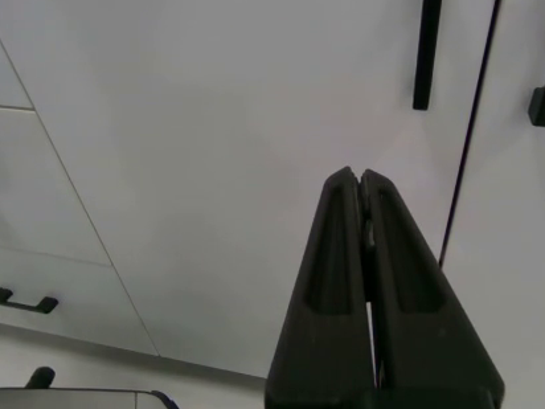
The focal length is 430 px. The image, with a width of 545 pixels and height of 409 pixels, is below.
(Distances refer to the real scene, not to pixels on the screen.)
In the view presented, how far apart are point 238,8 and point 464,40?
5.89 inches

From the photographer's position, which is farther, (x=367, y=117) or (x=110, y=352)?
(x=110, y=352)

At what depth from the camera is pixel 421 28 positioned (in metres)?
0.238

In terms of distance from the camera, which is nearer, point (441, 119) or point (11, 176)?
point (441, 119)

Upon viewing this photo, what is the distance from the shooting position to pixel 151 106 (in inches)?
14.51

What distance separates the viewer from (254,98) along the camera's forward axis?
33.2 centimetres

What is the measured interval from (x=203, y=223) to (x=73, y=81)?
0.170m

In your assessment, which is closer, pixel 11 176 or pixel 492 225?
pixel 492 225

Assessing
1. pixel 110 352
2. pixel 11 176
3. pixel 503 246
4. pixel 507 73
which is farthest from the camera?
pixel 110 352

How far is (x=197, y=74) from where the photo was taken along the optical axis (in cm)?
33.4

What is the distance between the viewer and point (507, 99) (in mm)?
266

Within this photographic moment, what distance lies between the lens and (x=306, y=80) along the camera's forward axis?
1.005 feet

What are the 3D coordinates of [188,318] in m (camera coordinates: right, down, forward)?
(-0.107, 0.150, 0.585)

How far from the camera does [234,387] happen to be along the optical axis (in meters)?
0.729

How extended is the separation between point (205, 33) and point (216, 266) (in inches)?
10.39

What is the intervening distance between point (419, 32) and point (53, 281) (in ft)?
1.920

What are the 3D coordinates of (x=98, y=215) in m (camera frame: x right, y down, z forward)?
(-0.187, 0.012, 0.495)

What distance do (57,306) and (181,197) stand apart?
374 mm

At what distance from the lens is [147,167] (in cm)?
41.9

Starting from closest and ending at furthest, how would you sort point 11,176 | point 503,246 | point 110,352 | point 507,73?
1. point 507,73
2. point 503,246
3. point 11,176
4. point 110,352

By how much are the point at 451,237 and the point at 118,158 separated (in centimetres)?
31.5

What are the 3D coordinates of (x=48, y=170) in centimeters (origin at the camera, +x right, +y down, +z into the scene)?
(-22.6, -3.5, 46.8)

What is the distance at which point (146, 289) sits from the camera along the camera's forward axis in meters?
0.569
